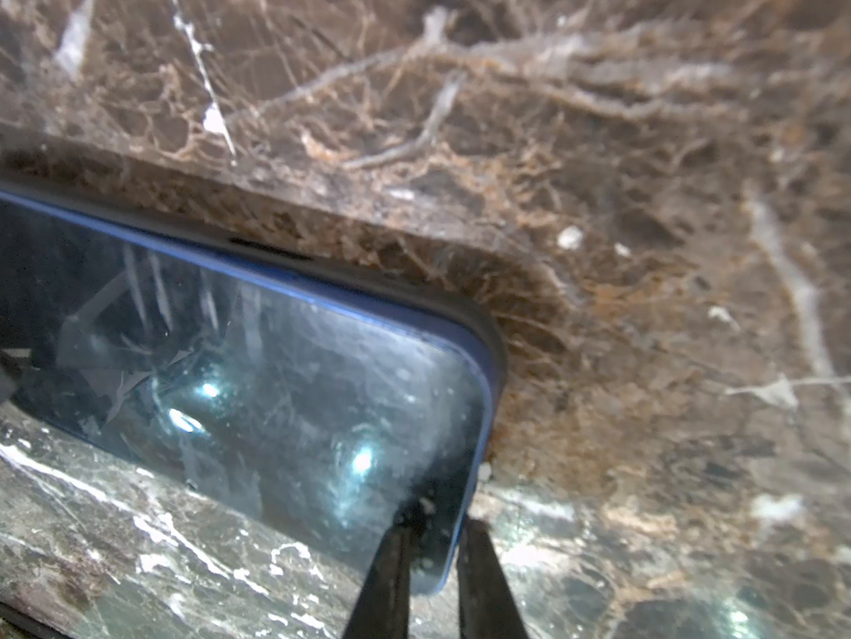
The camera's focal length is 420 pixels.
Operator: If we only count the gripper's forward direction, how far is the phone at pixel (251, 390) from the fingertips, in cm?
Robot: 1.4 centimeters
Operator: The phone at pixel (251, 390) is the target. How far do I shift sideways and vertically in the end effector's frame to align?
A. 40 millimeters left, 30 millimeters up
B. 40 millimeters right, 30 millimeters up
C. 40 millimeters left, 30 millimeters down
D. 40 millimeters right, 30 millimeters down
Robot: A
